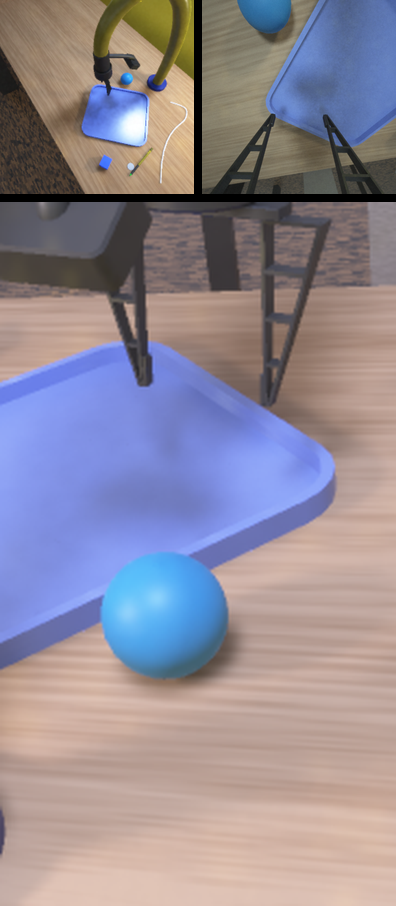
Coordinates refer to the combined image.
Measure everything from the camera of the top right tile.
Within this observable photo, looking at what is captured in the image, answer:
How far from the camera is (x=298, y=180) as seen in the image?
1.953 metres

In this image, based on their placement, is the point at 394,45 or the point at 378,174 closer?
the point at 394,45

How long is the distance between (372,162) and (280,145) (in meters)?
2.158

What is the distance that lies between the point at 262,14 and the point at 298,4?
68 mm

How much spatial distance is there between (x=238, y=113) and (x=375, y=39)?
28.1cm

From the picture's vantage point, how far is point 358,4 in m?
0.138

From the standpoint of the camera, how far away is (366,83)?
0.191 m

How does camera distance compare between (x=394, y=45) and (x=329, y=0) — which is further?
(x=394, y=45)

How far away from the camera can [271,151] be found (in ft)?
0.926

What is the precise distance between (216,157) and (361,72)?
0.414 meters

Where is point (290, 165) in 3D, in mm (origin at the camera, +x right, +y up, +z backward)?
(-26, -210, -316)

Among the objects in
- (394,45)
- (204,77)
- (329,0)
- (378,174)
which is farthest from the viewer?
(378,174)

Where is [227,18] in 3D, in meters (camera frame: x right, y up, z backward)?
(-0.099, 0.109, -0.144)

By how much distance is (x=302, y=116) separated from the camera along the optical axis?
0.224m

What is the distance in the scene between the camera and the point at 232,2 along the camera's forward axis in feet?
0.446

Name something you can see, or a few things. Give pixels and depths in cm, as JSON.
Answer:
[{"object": "ball", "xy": [266, 14], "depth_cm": 10.1}, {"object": "tray", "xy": [354, 67], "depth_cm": 17.7}]

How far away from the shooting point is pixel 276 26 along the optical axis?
115mm

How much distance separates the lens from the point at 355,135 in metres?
0.255
